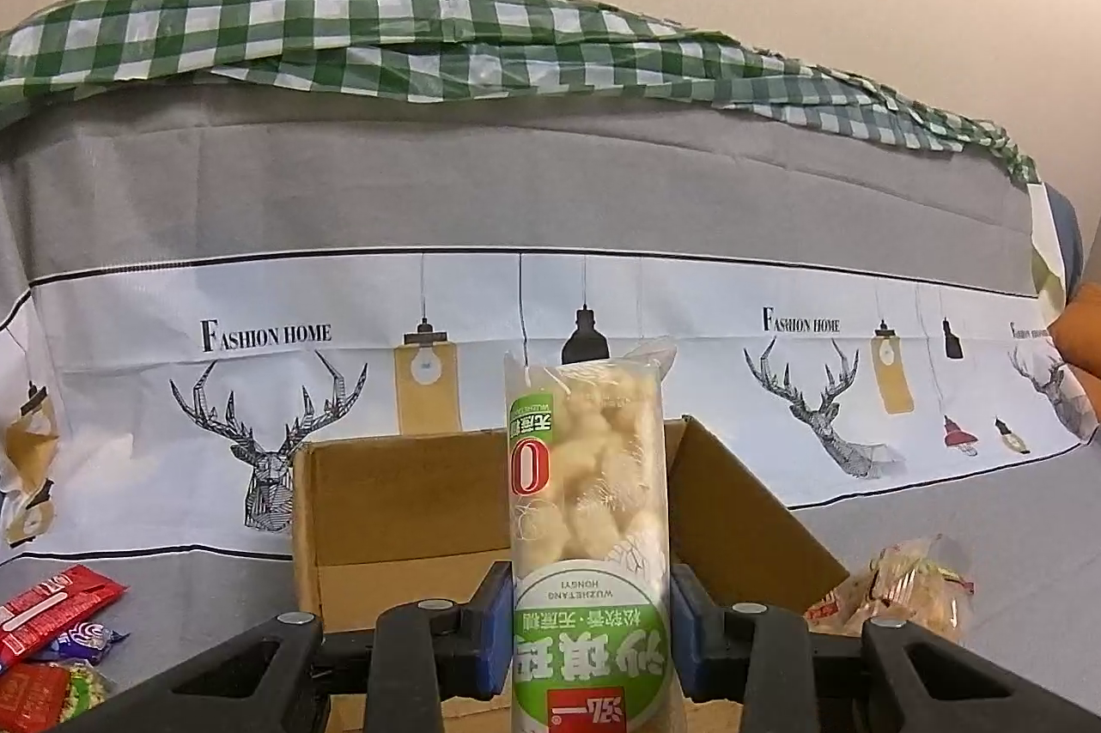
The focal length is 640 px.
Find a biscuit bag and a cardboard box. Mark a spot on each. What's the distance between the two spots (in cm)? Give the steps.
Biscuit bag: pixel (596, 685), depth: about 12.1 cm
Cardboard box: pixel (396, 518), depth: about 40.2 cm
Difference in the image plane: about 13.1 cm
Depth difference = 40.2 - 12.1 = 28.1 cm
Straight-line distance = sqrt(difference in the image plane^2 + depth difference^2) = sqrt(13.1^2 + 28.1^2) = 31.0 cm
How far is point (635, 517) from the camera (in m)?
0.135
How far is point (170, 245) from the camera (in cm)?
45.9
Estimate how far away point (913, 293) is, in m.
0.852
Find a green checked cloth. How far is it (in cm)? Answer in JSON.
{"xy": [415, 38], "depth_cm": 49.2}
